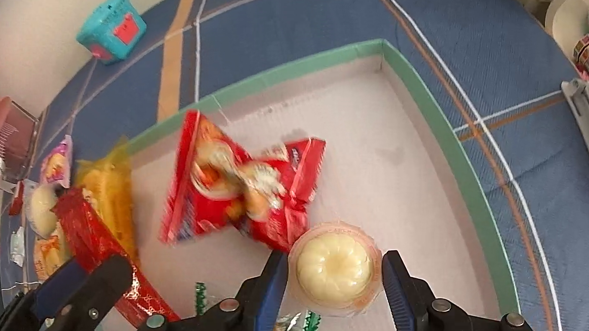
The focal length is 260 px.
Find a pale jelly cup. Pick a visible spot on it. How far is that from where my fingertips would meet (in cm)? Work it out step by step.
Where the fingertips would meet: pixel (333, 260), depth ≈ 12.9 cm
Pale jelly cup: pixel (334, 270), depth ≈ 10.8 cm
Ahead = object depth − fingertip depth = 10.8 − 12.9 = -2.1 cm
Right of the fingertips ≈ 0.0 cm
Down from the fingertips ≈ -0.1 cm
Distance = √(ahead² + right² + down²) = √((-2.1)² + 0.0² + (-0.1)²) = 2.1 cm
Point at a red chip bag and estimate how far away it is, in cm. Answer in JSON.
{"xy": [235, 187], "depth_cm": 11.1}
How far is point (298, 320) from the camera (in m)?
0.12
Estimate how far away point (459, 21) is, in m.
0.19
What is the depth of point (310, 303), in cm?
11.2
